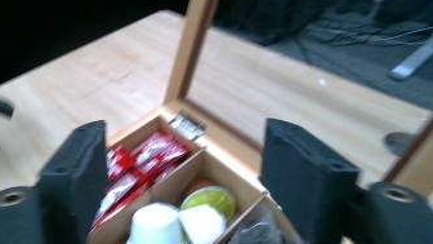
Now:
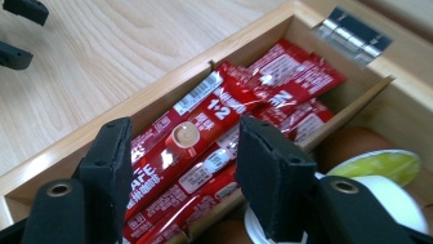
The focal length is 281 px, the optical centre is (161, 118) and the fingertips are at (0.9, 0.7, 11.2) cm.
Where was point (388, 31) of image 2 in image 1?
[205, 121]
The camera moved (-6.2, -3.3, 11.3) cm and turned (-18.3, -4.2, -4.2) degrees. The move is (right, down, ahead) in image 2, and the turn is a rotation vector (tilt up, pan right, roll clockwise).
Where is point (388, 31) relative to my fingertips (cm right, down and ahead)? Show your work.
Match in image 1: (205, 121)
Lens distortion: small
Corrected for the turn = (205, 121) rotated by (18.3, 4.2, 4.2) degrees = (232, 32)
Disparity in x = 232 - 388 = -156 px
Pixels from centre = 232 - 161 = 71 px
Depth = (focal length × move right - pixels from centre × move ahead) / disparity = (281 × (-6.2) - 71 × 11.3) / (-156) = (-1742.2 - 802.3) / (-156) = -2544.5 / (-156) = 16.3 cm
Right of the camera = (x - centre x) × depth / focal length = (388 - 161) × 16.3 / 281 = 13.2 cm
Down from the camera = (y - centre y) × depth / focal length = (31 - 118) × 16.3 / 281 = -5.0 cm
Offset = (right, down, depth) - fingertips = (13.2, -5.0, 16.3) - (0.9, 0.7, 11.2) = (12.3, -5.7, 5.1) cm
If I closed now, would that point be between the fingertips? no
